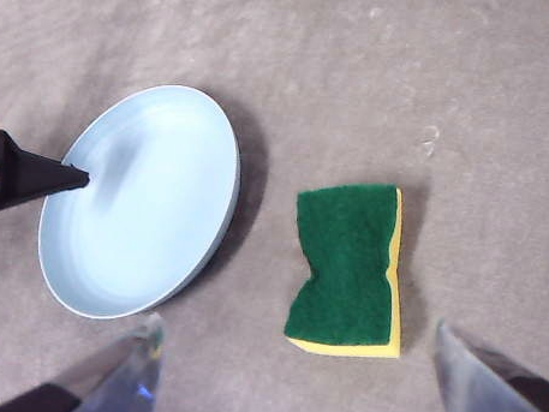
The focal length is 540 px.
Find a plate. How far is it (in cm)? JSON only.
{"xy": [126, 239], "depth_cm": 44.8}
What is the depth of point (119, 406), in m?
0.104
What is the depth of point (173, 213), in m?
0.435
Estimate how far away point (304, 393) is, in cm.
34.3
